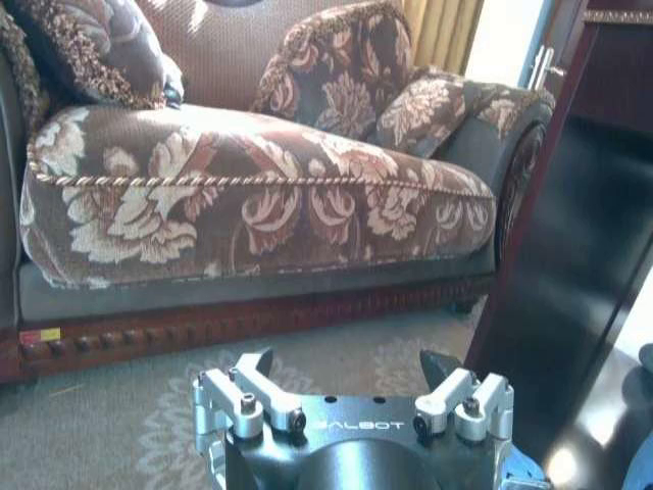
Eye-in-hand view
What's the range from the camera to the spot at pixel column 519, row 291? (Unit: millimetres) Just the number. 738
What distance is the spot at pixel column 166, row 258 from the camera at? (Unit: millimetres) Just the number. 606
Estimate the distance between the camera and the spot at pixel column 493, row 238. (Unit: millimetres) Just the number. 1309
